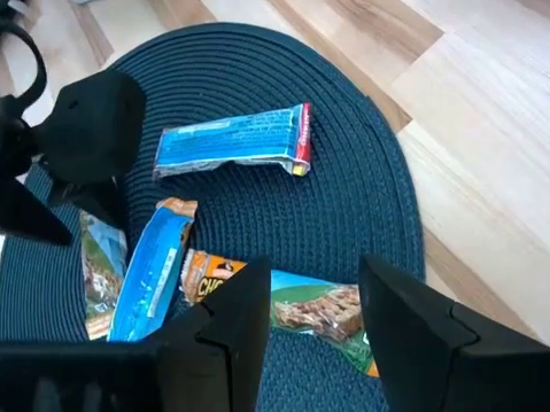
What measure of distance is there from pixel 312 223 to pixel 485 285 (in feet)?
0.294

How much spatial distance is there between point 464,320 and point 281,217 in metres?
0.157

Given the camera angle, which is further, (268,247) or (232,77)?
(232,77)

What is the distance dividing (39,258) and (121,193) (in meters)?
0.108

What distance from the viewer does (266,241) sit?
0.722 ft

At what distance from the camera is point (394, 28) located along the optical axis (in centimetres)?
21.2

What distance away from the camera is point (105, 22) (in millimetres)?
359

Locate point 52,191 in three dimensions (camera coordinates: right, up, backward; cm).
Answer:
(-12.3, 0.8, -20.6)

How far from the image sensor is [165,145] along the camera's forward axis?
0.863ft

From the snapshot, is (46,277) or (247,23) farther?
(46,277)

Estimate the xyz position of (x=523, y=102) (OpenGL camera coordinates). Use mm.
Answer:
(117, 49, -173)

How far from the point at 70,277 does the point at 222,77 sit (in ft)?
0.649

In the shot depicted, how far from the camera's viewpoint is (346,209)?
0.659ft

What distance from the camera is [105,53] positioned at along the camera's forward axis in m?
0.348

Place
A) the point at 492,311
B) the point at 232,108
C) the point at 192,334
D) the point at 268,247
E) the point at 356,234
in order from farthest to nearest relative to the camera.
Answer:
1. the point at 232,108
2. the point at 268,247
3. the point at 356,234
4. the point at 492,311
5. the point at 192,334

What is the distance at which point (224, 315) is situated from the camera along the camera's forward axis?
6.9 cm

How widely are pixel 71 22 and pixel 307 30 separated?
28.6 centimetres

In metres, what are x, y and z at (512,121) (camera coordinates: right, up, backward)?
(0.113, 0.040, -0.173)

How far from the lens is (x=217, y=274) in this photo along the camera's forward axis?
21.3 centimetres

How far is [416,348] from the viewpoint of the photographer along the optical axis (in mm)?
70

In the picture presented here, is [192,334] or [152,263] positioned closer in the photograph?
[192,334]

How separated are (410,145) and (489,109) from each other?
4.0cm

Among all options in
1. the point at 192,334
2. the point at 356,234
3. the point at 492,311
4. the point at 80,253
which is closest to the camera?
the point at 192,334
